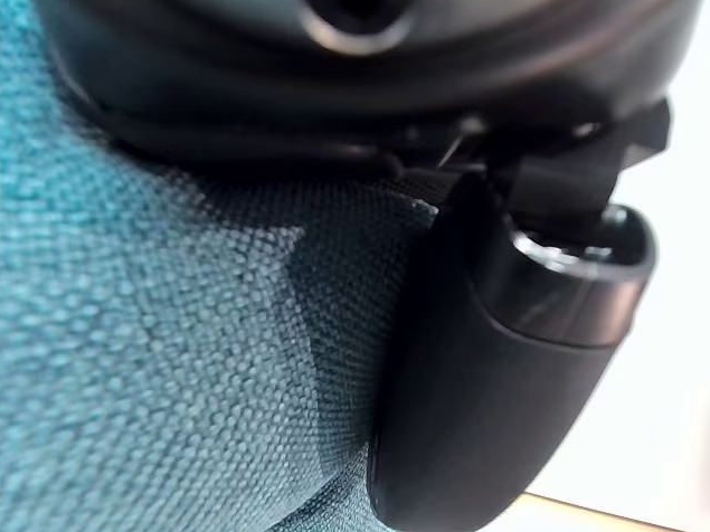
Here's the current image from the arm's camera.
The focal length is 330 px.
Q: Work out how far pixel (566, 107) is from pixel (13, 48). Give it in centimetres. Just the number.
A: 7.9
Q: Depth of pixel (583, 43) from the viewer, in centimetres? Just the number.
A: 4.4
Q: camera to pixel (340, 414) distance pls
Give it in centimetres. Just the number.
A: 7.3
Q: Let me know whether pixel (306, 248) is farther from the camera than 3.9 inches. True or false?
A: False
